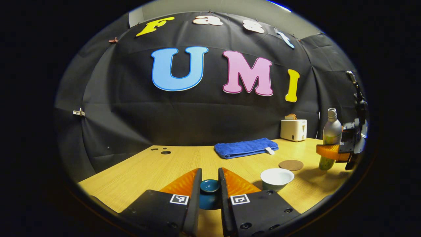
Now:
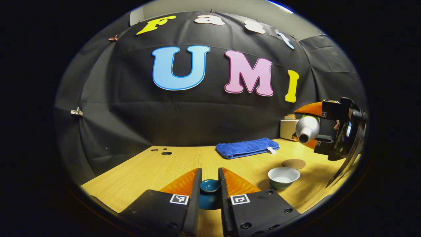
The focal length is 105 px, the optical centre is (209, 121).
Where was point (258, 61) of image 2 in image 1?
[257, 61]
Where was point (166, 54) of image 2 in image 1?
[165, 55]
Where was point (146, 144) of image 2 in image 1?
[147, 144]
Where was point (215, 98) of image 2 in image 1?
[214, 98]
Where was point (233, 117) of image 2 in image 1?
[232, 117]
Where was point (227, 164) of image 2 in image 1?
[224, 164]
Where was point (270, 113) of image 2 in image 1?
[270, 113]
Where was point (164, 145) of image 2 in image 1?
[164, 145]
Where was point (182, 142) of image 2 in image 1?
[182, 141]
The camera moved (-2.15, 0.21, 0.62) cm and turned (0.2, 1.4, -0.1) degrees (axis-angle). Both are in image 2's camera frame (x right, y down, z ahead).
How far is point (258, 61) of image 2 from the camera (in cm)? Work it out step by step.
Match in image 1: (257, 61)
Lens distortion: too large to triangulate
Depth by eye ≈ 53.8 cm
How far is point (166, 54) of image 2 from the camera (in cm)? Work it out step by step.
Match in image 1: (165, 55)
Lens distortion: too large to triangulate
Depth by eye ≈ 43.5 cm
